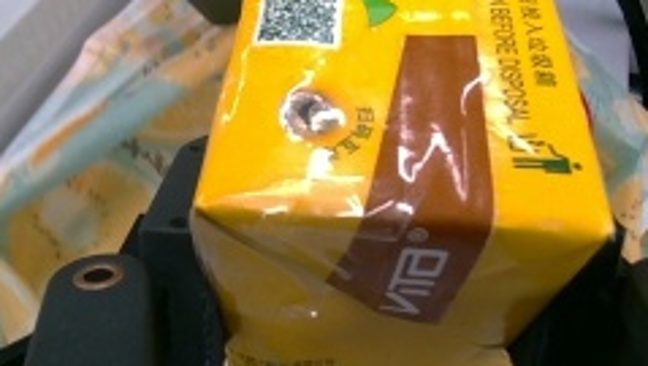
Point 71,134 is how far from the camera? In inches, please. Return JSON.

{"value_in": 5.7}

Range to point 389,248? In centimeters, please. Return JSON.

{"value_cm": 6.3}

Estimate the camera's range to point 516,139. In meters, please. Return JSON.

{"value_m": 0.067}

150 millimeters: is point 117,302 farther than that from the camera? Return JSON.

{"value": false}

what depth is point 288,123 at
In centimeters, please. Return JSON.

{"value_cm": 6.5}

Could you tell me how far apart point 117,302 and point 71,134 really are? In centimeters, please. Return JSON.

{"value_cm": 9.2}

